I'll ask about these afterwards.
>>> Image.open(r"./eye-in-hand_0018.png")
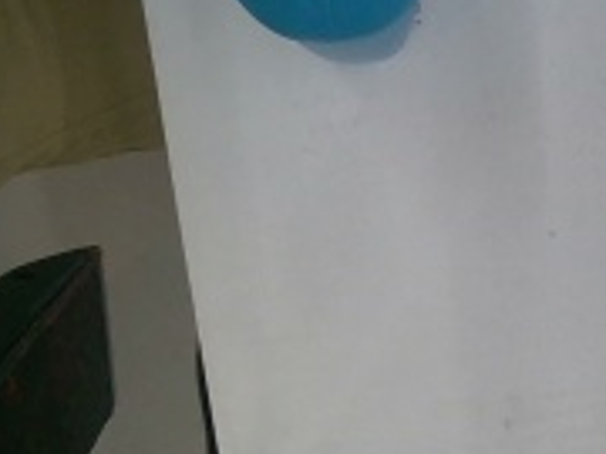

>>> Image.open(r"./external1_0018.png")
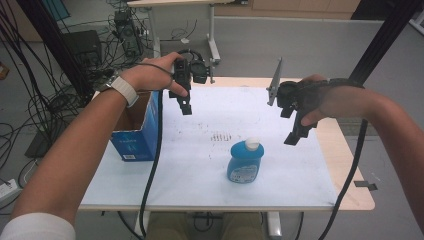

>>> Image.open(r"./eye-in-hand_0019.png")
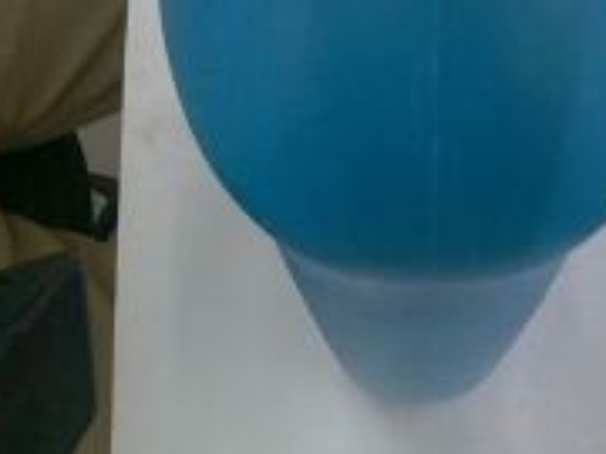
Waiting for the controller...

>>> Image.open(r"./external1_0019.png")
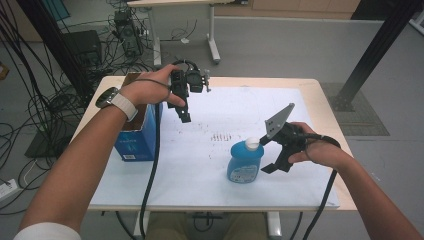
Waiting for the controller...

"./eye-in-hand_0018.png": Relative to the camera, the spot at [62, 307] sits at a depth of 85 mm.
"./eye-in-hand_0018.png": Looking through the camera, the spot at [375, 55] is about 308 mm away.
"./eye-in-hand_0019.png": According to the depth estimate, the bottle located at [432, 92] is 56 mm from the camera.
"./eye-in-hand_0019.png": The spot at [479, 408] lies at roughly 208 mm from the camera.
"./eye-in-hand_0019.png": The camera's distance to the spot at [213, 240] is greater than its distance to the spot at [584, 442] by 33 mm.
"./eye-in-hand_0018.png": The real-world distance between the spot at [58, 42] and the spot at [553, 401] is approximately 333 mm.
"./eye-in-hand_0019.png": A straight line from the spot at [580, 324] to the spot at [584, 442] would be 34 mm long.
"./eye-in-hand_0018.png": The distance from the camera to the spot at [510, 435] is 335 mm.
